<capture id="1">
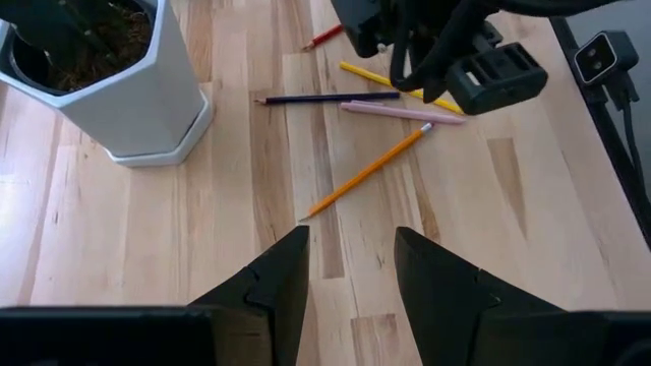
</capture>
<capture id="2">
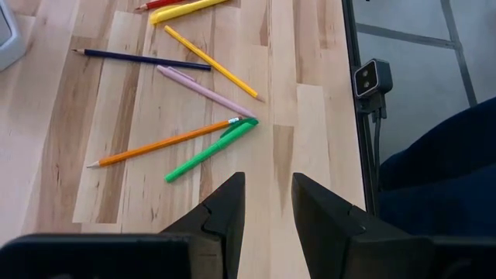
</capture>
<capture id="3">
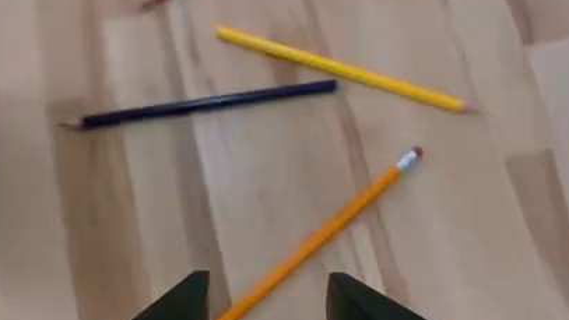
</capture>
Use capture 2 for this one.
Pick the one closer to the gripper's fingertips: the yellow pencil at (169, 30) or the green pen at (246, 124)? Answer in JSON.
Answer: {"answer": "green pen"}
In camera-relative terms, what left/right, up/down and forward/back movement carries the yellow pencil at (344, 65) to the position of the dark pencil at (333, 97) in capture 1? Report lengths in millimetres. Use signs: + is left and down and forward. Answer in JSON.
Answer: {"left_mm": 14, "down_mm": 45, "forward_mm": -14}
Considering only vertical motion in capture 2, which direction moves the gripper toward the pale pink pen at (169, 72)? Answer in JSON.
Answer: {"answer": "up"}
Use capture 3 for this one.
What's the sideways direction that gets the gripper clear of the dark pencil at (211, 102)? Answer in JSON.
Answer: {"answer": "right"}
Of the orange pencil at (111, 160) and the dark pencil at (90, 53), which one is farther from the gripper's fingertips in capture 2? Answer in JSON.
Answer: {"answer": "dark pencil"}
